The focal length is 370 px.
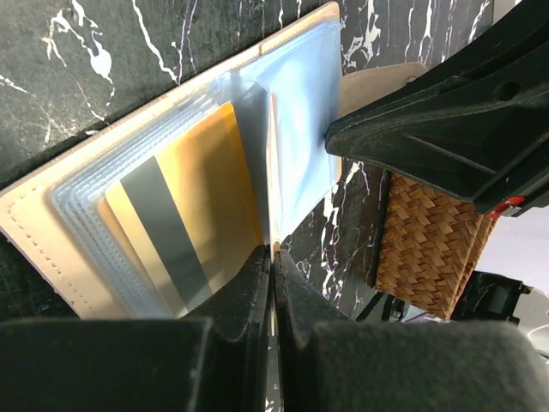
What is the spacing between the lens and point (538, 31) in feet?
0.456

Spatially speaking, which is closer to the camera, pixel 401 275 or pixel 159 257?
pixel 159 257

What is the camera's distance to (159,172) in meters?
0.119

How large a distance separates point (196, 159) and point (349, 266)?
0.218 metres

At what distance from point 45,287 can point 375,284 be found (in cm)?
34.5

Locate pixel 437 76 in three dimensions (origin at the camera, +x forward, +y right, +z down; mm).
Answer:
(161, 72, -57)

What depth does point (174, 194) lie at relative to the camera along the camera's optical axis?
127 mm

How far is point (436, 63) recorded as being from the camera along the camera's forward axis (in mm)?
323

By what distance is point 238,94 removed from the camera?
138mm

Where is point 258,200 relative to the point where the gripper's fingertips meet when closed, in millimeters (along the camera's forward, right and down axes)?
(13, -6, -22)

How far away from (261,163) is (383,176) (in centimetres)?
18.5

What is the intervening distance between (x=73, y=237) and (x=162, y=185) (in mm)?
31

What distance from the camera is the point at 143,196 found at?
0.383 ft

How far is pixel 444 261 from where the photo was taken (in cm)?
32.6

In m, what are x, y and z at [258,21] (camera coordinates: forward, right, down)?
(0.140, -0.006, -0.070)

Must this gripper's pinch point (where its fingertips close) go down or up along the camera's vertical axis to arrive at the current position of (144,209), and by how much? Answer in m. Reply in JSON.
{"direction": "up", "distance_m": 0.018}

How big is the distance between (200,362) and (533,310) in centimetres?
53.1

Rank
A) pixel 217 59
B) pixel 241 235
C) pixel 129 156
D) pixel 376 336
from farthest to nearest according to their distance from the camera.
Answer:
pixel 241 235
pixel 217 59
pixel 129 156
pixel 376 336

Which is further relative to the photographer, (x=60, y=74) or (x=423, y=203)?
(x=423, y=203)

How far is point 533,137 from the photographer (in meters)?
0.150

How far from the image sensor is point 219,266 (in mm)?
157

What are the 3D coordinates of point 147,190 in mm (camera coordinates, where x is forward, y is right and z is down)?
(117, -40, -5)

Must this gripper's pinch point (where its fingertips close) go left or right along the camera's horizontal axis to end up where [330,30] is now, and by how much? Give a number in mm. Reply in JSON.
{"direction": "right", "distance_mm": 28}

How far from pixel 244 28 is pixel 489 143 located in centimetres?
12.2

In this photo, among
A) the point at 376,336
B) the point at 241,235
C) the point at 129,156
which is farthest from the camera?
the point at 241,235

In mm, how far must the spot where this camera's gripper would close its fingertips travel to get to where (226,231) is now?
21
